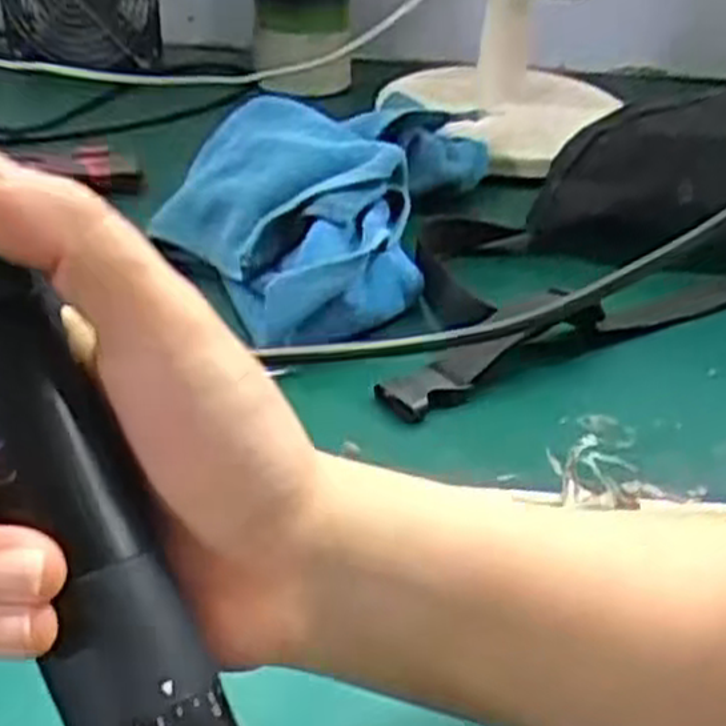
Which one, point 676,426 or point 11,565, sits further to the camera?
point 676,426

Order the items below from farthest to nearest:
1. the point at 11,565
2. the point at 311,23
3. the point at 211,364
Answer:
the point at 311,23 > the point at 211,364 > the point at 11,565

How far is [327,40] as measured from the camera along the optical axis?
2.824 feet

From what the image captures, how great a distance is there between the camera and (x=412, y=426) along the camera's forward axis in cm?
46.9

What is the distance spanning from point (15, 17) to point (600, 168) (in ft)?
1.816

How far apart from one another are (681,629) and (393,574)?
3.91 inches

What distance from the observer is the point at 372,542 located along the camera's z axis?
0.774 ft

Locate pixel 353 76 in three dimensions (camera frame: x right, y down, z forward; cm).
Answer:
(-0.8, -23.2, 89.5)

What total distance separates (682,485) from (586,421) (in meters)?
0.059

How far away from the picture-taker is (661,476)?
0.450 meters

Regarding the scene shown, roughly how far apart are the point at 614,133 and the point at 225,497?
0.473 m

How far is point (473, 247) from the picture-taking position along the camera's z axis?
0.635 metres

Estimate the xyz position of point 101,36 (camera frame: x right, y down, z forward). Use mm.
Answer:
(-224, -271, 920)

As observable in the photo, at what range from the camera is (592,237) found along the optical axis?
631 mm

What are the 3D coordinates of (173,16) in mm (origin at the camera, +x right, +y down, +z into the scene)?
(-173, -307, 986)

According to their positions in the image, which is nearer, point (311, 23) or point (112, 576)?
point (112, 576)

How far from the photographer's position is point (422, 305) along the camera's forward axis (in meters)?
0.559

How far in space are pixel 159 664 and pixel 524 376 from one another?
341mm

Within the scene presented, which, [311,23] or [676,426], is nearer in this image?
[676,426]

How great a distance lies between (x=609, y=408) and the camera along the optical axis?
492mm

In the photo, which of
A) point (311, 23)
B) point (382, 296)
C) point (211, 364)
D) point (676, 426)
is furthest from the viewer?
point (311, 23)

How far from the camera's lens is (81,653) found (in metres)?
0.195

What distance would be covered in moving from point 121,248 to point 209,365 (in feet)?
0.094
